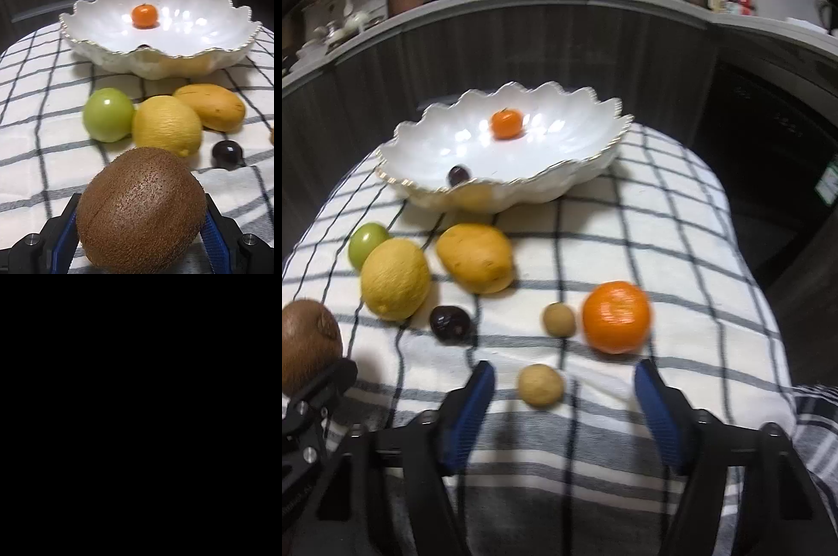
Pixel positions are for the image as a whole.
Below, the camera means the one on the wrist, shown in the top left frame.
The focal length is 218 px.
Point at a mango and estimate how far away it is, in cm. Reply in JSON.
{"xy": [210, 107], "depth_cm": 19.1}
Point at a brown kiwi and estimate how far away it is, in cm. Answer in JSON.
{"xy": [141, 213], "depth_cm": 7.7}
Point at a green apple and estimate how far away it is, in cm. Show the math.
Location: (109, 114)
Opposite edges: (102, 142), (114, 87)
Span in the image = √((114 - 102)² + (142 - 87)²) = 56 px
True span ≈ 4.9 cm
Depth = focal length × true span / span in the image = 218 × 4.9 / 56 = 19.1 cm
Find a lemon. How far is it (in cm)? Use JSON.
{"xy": [167, 125], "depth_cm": 15.2}
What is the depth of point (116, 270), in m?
0.076
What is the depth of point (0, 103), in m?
0.252
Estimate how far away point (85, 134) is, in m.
0.213
